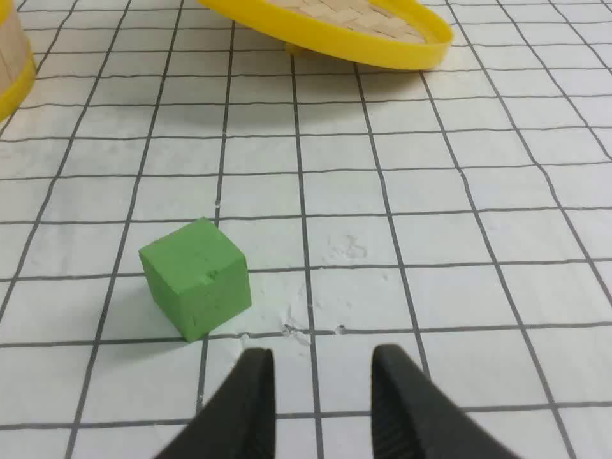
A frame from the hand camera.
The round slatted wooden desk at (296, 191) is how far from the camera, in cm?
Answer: The camera can't see the round slatted wooden desk from here.
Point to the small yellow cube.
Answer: I'd need a view that shows the small yellow cube, and this one doesn't.
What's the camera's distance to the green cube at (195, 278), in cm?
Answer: ~23.8 cm.
